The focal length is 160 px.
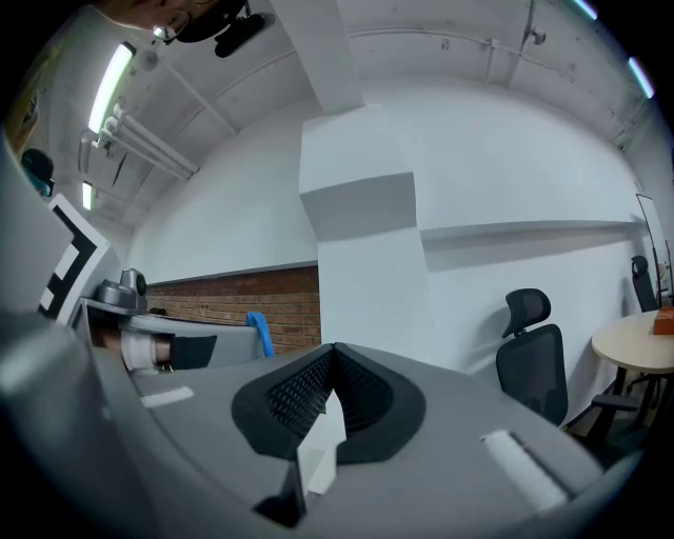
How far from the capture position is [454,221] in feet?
1.77

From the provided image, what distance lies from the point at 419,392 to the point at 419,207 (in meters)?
0.69

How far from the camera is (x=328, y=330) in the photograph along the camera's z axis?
57.8cm

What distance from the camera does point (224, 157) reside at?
1247mm

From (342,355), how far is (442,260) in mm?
761

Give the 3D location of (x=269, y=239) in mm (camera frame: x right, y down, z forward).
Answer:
(-358, -145, 803)

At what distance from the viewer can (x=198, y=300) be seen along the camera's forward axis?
1.10 metres

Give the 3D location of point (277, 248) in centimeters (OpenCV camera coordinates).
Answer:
(-29.8, -8.9, 77.5)

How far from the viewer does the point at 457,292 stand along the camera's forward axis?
2.032ft

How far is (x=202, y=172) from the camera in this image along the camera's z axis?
53.41 inches

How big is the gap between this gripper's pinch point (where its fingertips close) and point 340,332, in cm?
49.5

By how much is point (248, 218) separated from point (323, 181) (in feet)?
2.04

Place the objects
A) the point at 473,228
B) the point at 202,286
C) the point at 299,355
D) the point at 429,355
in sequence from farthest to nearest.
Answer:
the point at 202,286 > the point at 473,228 > the point at 429,355 > the point at 299,355

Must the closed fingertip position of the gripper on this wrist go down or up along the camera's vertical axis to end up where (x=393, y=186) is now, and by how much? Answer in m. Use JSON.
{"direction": "up", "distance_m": 0.322}

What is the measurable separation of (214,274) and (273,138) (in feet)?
3.80

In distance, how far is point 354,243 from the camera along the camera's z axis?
61.4 cm

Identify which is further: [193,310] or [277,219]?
[193,310]

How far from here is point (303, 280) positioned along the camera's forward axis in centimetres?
85.3

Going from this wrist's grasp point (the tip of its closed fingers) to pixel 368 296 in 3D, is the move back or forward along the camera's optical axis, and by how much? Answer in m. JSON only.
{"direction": "forward", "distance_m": 0.454}

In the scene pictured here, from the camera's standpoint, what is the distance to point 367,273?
0.58m

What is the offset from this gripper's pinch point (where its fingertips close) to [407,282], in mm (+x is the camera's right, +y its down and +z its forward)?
(256, 4, 424)

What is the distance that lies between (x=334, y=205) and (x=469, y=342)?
0.83 metres

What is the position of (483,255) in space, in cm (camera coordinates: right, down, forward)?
(71.7, -5.5, 60.6)

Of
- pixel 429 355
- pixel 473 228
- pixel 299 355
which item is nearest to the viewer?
pixel 299 355

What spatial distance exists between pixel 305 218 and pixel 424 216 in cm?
54.2

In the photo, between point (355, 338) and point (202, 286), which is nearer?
point (355, 338)

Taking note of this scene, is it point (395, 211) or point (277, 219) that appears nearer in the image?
point (395, 211)
